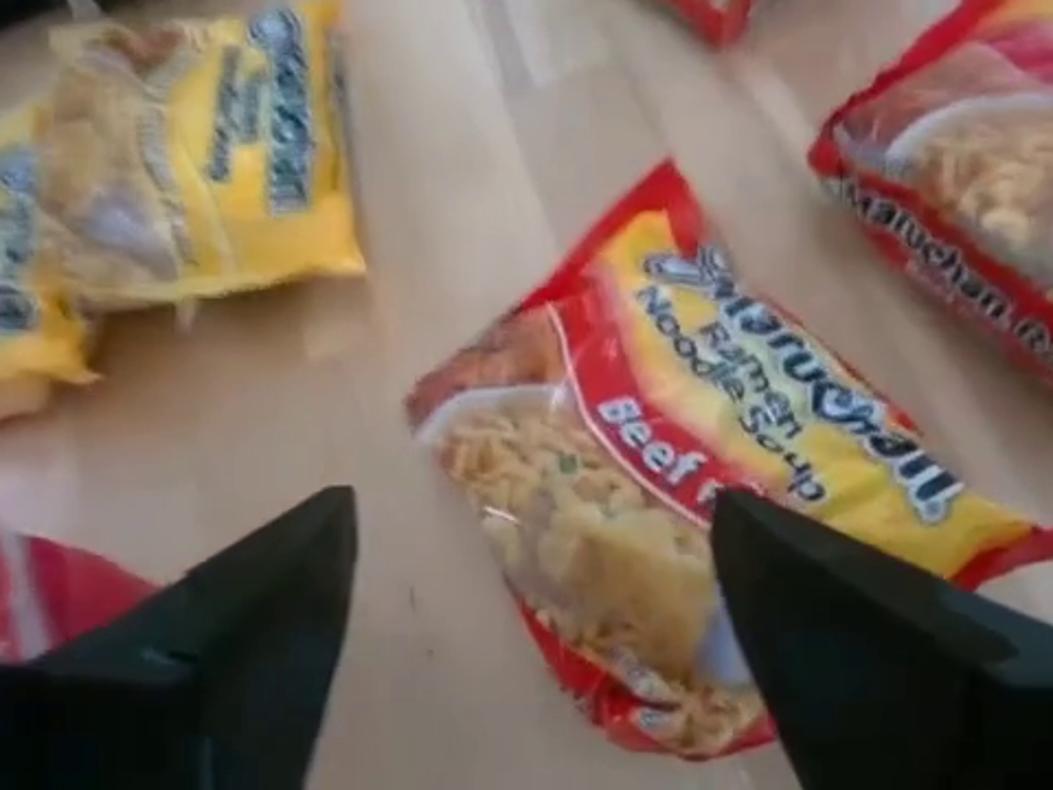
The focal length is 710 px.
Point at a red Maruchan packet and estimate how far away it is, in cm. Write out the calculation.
Pixel: (646, 393)
Edge pixels: (543, 649), (852, 372)
Apparent size = √((852 − 543)² + (649 − 372)²) = 415 px
Actual size ≈ 9.8 cm
Depth = focal length × actual size ÷ apparent size = 710 × 9.8 ÷ 415 = 16.8 cm
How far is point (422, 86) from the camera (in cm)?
28.4
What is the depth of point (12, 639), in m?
0.147
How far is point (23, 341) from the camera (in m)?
0.240
